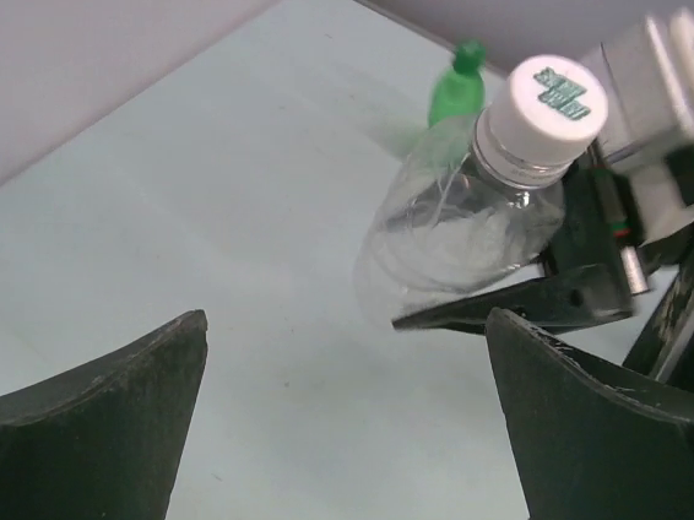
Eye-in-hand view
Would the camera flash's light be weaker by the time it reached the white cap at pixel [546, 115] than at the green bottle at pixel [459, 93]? no
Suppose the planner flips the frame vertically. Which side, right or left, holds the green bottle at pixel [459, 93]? right
